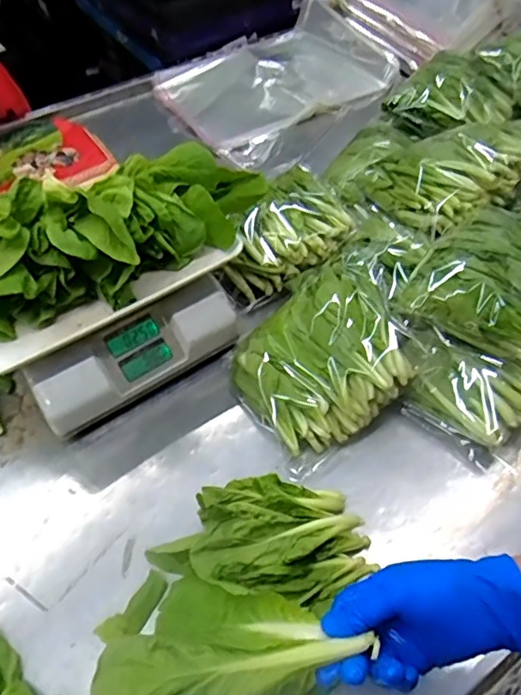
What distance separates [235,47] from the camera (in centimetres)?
118.0

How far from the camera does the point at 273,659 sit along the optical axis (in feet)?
1.173

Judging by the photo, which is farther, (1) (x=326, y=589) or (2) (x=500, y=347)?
(2) (x=500, y=347)

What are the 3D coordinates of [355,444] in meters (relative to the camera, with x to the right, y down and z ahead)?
(0.109, 0.109, 0.620)

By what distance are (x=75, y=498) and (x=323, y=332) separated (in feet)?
1.025

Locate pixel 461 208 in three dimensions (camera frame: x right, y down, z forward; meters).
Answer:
(0.251, -0.172, 0.682)

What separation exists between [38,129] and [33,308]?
23.45 inches

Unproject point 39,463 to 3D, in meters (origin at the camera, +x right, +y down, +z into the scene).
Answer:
(-0.237, 0.127, 0.638)

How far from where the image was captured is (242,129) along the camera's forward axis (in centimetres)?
103.1

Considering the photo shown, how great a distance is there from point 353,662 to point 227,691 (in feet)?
0.270

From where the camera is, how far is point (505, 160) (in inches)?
26.77

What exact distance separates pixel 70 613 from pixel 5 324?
0.282 meters

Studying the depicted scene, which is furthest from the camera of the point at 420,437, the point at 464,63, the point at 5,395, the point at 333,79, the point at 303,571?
the point at 333,79

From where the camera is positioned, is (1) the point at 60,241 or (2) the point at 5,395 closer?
(1) the point at 60,241

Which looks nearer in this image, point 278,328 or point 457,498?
point 457,498

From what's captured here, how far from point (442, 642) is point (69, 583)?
0.359m

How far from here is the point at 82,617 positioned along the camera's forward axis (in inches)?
20.86

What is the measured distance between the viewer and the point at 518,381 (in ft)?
1.901

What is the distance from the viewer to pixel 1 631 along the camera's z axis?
53.3 centimetres

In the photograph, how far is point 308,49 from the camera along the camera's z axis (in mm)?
1160

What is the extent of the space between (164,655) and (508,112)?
34.55 inches

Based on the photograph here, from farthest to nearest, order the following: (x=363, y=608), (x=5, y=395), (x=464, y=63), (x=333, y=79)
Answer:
(x=333, y=79) > (x=464, y=63) > (x=5, y=395) > (x=363, y=608)

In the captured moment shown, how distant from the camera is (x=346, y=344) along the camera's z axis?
592 millimetres
